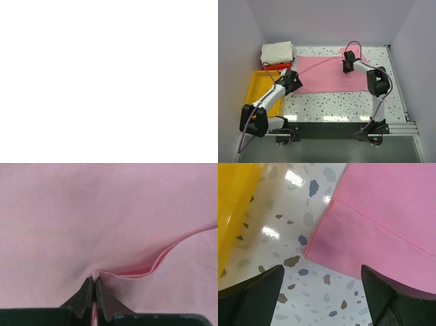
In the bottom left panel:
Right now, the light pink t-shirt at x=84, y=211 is 6.3 cm from the gripper tips.
